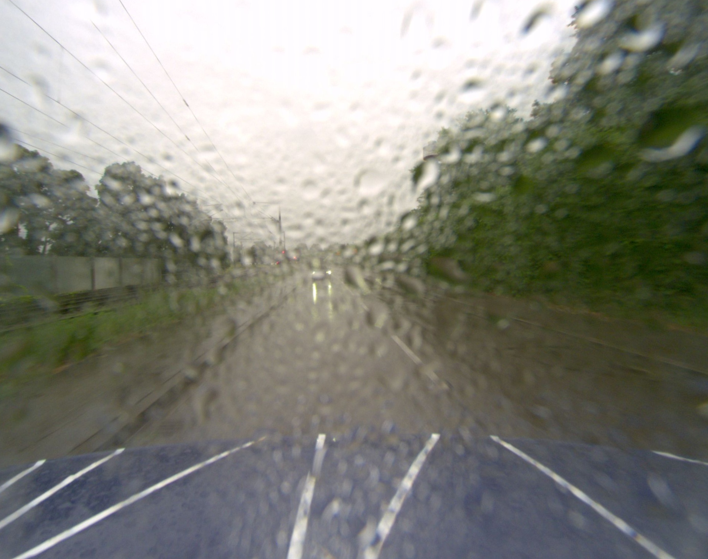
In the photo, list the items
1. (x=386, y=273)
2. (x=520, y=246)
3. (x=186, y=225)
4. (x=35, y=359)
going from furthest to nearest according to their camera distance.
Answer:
1. (x=386, y=273)
2. (x=186, y=225)
3. (x=520, y=246)
4. (x=35, y=359)

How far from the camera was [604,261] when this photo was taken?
8.23m

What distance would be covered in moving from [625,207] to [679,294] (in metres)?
1.93

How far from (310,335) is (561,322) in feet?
20.1

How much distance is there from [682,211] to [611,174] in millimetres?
1461

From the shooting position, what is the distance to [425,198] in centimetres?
3747

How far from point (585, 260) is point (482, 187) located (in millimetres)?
29192

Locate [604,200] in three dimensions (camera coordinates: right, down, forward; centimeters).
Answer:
(553, -179, 808)

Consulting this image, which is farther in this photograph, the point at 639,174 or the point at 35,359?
the point at 639,174

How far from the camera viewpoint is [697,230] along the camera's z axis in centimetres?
754

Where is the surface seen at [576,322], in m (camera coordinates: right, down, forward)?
(5.28, 1.02, 8.75)

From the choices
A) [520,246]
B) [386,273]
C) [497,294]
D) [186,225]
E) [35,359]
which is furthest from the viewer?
[386,273]

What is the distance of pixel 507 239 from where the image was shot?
12344mm

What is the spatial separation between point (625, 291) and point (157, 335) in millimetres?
10255

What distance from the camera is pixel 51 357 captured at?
13.9 feet

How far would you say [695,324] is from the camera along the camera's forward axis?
6.81 meters

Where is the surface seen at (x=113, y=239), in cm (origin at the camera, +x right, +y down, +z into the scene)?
(-1701, -278, 2191)

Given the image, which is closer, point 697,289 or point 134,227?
point 697,289

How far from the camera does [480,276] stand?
1411 centimetres

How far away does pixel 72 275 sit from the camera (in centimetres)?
1487

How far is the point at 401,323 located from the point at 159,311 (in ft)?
20.3

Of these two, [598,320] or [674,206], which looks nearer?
[674,206]

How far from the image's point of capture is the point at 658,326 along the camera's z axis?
7.23 m
